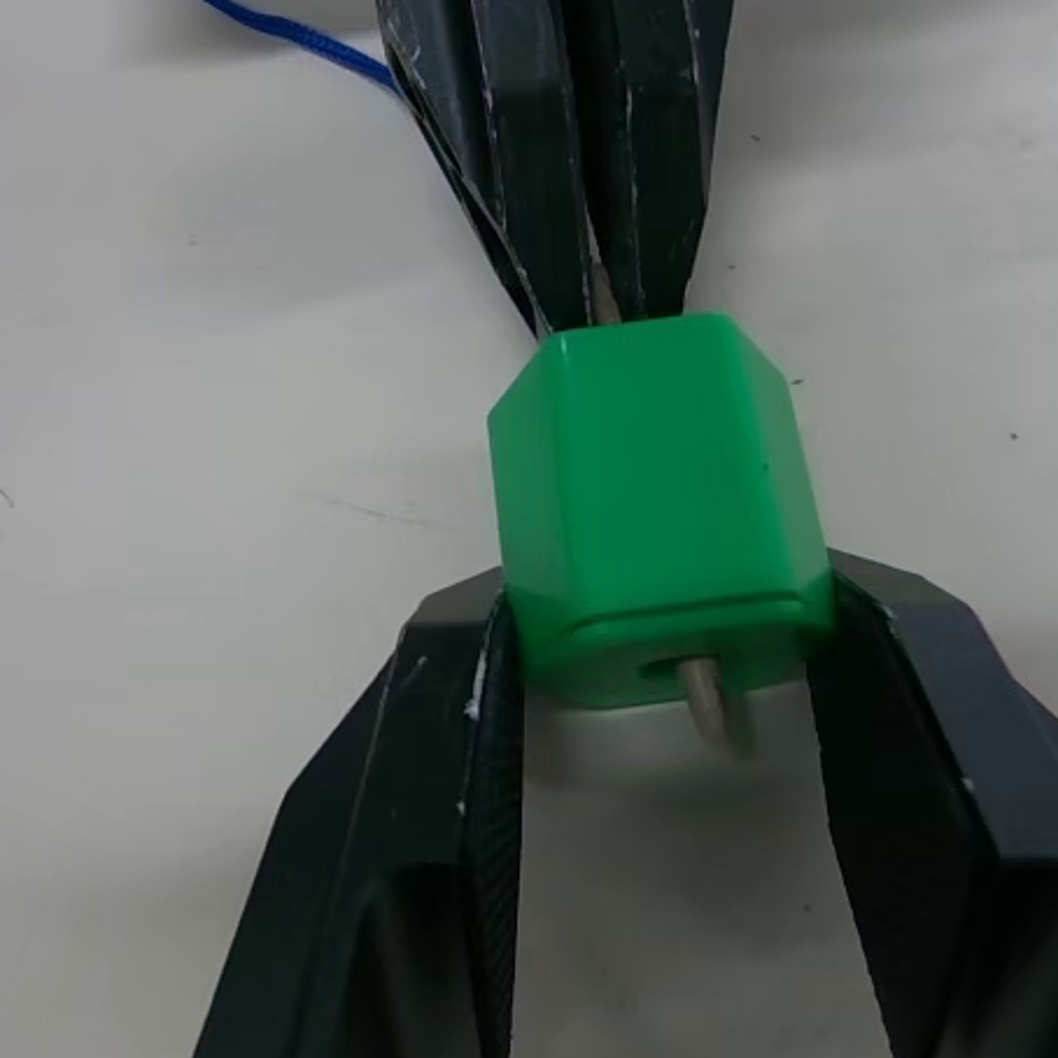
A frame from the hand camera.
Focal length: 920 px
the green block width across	1 inch
